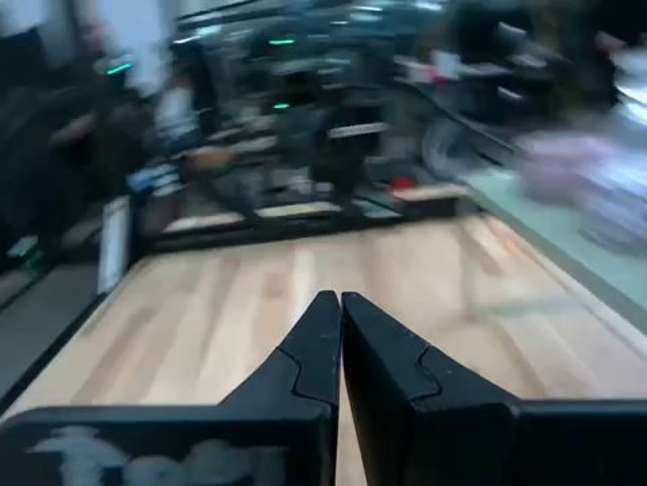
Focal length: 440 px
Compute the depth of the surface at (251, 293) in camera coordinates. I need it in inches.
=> About 22.8 inches
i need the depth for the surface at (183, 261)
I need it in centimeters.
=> About 70.9 centimeters
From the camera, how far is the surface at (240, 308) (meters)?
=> About 0.544 meters
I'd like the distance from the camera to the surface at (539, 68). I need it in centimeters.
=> About 321.7 centimeters
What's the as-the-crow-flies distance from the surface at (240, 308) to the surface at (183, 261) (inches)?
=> About 8.4 inches
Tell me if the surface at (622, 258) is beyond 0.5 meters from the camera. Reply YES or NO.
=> NO
